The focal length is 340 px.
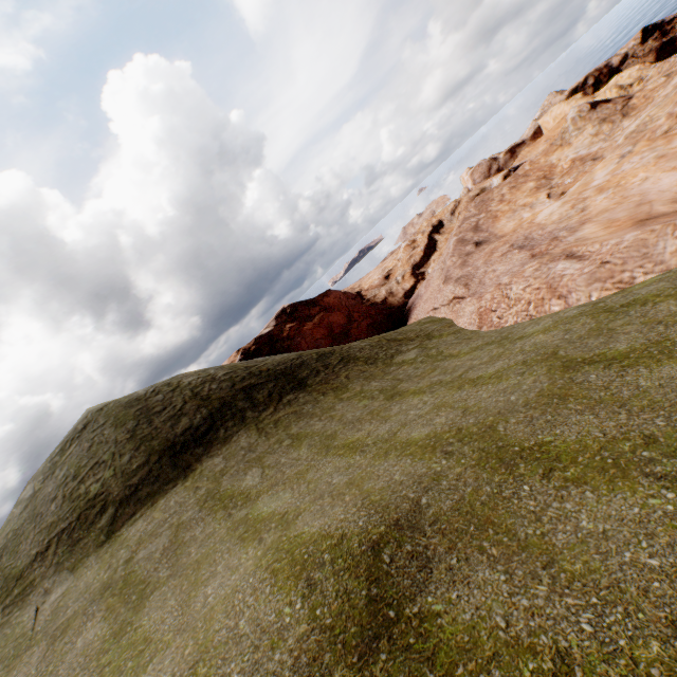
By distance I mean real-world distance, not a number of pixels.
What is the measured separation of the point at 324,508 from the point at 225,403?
1089 cm

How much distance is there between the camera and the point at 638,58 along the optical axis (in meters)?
57.1

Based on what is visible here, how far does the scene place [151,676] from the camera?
479 centimetres

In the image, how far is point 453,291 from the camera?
68.3ft

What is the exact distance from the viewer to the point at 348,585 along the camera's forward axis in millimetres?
4258

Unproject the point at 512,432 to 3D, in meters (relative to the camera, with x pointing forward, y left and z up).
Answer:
(5.98, -3.07, -1.65)

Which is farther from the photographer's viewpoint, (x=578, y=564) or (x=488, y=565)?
(x=488, y=565)

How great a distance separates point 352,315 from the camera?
119 ft

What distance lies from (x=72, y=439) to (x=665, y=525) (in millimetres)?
22231

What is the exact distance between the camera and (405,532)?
4801mm

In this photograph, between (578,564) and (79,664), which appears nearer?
(578,564)

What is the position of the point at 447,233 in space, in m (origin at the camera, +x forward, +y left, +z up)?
(48.31, -15.63, 15.02)

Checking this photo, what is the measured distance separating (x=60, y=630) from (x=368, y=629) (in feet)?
32.8

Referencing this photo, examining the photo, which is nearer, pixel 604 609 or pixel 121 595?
pixel 604 609

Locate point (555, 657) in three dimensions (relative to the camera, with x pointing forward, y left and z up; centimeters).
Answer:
(278, -178, -261)

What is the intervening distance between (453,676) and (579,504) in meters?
2.46

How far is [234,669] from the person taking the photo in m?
3.91

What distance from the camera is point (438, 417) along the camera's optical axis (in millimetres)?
8156

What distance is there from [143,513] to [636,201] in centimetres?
2293

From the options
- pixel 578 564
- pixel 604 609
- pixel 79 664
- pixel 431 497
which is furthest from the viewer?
pixel 79 664

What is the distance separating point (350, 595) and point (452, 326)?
52.8 ft

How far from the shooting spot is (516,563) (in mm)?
3773

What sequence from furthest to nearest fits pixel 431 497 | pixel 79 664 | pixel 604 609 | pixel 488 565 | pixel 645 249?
pixel 645 249
pixel 79 664
pixel 431 497
pixel 488 565
pixel 604 609
